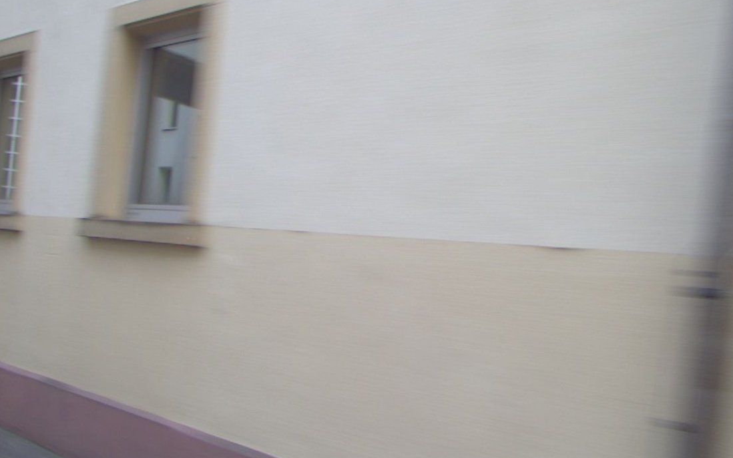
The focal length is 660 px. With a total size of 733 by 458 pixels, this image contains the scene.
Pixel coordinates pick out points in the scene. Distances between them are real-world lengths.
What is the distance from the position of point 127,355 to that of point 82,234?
106cm

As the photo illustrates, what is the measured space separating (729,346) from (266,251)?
2.64 m

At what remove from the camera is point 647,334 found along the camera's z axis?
2610mm

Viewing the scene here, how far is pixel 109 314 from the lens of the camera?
5083mm

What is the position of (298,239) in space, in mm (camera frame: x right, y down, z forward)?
(-398, 67, 3936)

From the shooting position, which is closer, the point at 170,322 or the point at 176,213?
the point at 170,322

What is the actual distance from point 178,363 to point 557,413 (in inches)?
108

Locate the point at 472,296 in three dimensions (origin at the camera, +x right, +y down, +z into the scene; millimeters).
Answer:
(513, 315, 3151)

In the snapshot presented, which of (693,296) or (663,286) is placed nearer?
(693,296)

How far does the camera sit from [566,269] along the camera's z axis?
2.86 meters

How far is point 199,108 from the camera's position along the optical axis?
462 centimetres

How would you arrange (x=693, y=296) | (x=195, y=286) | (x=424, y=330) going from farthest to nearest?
(x=195, y=286)
(x=424, y=330)
(x=693, y=296)

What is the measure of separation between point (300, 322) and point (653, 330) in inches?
78.2

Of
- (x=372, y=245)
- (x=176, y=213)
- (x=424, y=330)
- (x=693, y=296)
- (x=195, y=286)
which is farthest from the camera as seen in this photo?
(x=176, y=213)

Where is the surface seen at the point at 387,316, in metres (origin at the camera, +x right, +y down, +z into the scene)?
(0.11, 0.45, 3.45)

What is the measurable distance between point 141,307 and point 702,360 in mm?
3788

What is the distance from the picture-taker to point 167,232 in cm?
463

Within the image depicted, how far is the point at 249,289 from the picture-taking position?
164 inches

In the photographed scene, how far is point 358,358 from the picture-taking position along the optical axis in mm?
3512

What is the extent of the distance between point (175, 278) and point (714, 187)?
11.2 feet

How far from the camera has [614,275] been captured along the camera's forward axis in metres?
2.74

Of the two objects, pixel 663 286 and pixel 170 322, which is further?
pixel 170 322

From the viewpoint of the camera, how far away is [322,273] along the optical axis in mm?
3786
